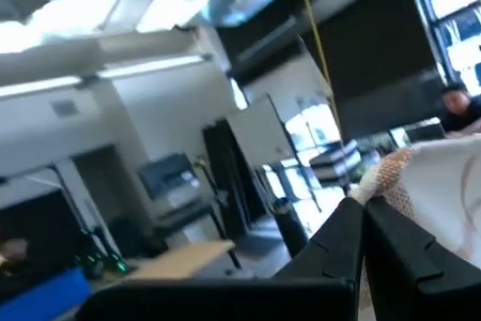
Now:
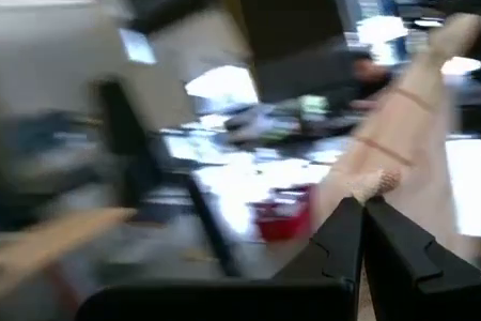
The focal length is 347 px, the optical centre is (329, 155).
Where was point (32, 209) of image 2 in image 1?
[161, 240]
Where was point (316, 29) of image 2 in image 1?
[402, 64]
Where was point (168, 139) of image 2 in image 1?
[265, 176]
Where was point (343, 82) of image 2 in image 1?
[429, 115]
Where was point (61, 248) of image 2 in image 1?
[181, 277]
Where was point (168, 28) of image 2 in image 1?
[265, 76]
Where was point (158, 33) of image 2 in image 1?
[256, 82]
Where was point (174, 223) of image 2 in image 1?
[271, 255]
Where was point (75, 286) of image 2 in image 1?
hidden
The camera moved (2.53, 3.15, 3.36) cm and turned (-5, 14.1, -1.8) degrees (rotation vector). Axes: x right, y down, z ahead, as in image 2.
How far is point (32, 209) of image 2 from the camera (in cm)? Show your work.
Same point in image 1: (161, 240)
Lens distortion: small
With the camera's turn undone = (161, 240) rotated by (5, -14.1, 1.8) degrees = (41, 213)
Disparity in x = 41 - 32 = 9 px, too small to triangulate
Depth by eye ≈ 282.5 cm
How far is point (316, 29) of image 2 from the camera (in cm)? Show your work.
Same point in image 1: (402, 64)
Lens distortion: small
With the camera's turn undone = (402, 64) rotated by (5, -14.1, 1.8) degrees = (320, 34)
Disparity in y = 34 - 29 = 5 px, too small to triangulate
Depth by eye ≈ 300.7 cm
